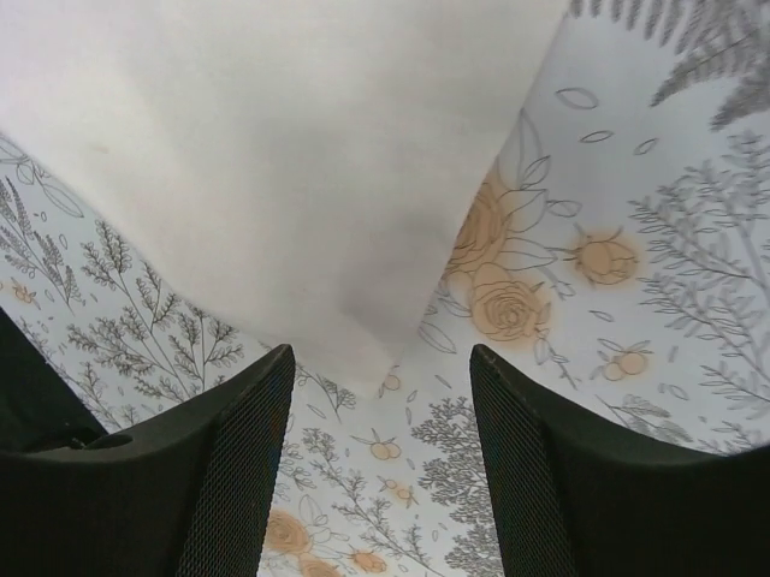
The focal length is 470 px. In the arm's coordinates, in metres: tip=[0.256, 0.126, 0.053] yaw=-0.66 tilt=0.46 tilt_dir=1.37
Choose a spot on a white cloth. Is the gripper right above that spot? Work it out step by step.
White cloth: at (292, 153)
Where the gripper would land: (406, 293)
Offset right in the picture ≈ -0.042 m
Offset up in the picture ≈ 0.053 m
Picture right, in the arm's axes = (cos(yaw), sin(yaw)) = (cos(-0.66), sin(-0.66)) = (0.790, -0.613)
Picture up, in the arm's axes = (-sin(yaw), cos(yaw)) = (0.613, 0.790)
Move = offset right × picture right + offset up × picture up = -0.042 × (0.790, -0.613) + 0.053 × (0.613, 0.790) = (-0.001, 0.068) m
Goal = tip + move = (0.256, 0.126) + (-0.001, 0.068) = (0.255, 0.194) m
Length of the move = √((-0.001)² + 0.068²) = 0.068 m
Lined up (within 0.02 m)? 0.068 ≥ 0.02, so no
